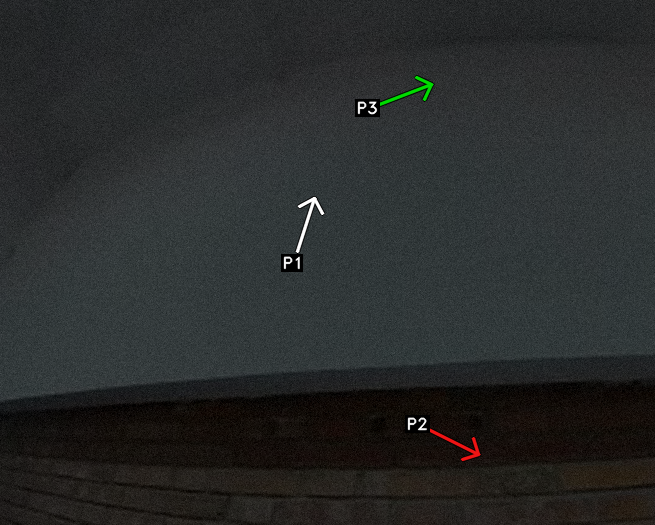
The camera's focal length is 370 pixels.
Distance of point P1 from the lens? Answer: About 104.6 centimeters from the camera.
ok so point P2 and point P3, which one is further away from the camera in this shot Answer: Point P3 is the farther one.
